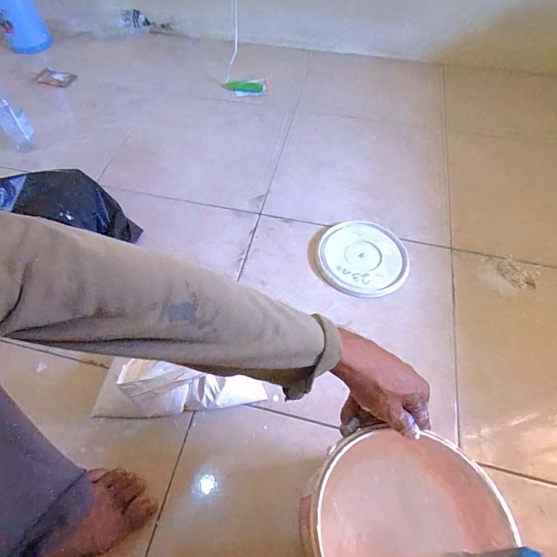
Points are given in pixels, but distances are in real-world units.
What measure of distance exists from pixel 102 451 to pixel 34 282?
43.0 centimetres

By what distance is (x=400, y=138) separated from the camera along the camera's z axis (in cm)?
89.2

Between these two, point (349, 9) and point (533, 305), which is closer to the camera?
point (533, 305)

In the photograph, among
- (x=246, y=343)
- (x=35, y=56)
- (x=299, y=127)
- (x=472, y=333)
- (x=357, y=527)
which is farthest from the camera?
(x=35, y=56)

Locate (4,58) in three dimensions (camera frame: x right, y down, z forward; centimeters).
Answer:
(-92.1, -73.8, 115.8)

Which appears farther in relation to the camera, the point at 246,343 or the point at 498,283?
the point at 498,283

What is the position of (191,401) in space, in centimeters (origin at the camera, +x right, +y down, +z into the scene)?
(-13.5, 19.0, 53.6)

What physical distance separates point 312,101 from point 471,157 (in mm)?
432

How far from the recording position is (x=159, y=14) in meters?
1.149

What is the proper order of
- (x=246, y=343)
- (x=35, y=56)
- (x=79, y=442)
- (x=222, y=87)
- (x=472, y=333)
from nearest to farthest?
(x=246, y=343) → (x=79, y=442) → (x=472, y=333) → (x=222, y=87) → (x=35, y=56)

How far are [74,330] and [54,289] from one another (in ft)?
0.101

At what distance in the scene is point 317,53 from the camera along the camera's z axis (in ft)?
3.801

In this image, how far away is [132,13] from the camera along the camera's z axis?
1.149 metres

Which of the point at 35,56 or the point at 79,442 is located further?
the point at 35,56

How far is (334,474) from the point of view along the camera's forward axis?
0.471 meters

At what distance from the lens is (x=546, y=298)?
69.2 cm

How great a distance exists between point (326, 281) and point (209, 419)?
323 millimetres

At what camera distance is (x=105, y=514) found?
1.434 ft

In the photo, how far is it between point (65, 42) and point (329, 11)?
2.913ft

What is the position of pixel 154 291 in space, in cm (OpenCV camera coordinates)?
(-8.1, 0.9, 22.6)

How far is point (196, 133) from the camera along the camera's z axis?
99.2cm

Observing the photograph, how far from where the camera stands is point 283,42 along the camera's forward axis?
1.147 meters

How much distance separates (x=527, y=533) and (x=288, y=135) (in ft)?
2.988
